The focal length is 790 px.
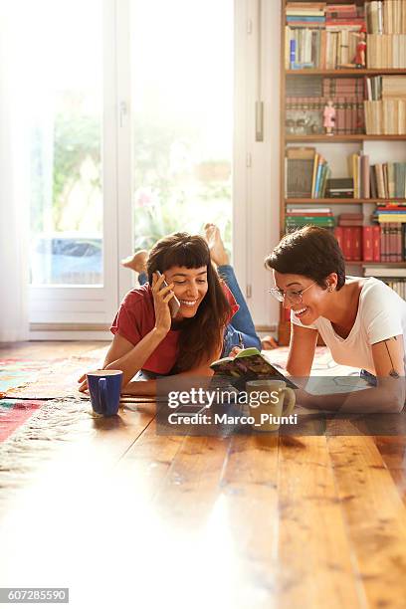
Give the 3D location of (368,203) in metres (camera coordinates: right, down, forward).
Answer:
(1.06, -0.64, 5.01)

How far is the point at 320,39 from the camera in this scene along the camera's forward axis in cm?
482

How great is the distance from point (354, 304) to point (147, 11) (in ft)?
12.4

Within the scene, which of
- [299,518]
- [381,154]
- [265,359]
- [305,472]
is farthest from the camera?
[381,154]

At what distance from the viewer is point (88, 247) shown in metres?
5.31

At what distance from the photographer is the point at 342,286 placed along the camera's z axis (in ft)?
6.65

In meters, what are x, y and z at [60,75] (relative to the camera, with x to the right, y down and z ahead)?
(-0.95, -1.53, 5.25)

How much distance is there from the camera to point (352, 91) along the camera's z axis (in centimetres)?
490

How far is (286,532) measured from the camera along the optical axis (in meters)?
1.04

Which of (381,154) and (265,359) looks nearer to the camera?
(265,359)

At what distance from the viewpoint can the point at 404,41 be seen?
4.77m

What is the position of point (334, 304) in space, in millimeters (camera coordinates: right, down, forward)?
(345, -1, 2057)

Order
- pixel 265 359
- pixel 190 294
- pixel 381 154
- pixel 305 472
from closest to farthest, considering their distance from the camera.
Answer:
pixel 305 472
pixel 265 359
pixel 190 294
pixel 381 154

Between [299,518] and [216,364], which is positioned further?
[216,364]

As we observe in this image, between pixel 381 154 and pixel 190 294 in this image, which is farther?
pixel 381 154

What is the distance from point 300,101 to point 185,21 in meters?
1.01

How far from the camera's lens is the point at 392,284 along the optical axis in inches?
194

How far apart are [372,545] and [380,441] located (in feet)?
1.60

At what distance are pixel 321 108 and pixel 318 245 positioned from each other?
3.23 meters

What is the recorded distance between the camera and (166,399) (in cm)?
189

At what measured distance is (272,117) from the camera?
514cm

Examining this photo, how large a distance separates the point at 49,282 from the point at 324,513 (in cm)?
444

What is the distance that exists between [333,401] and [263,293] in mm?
3555
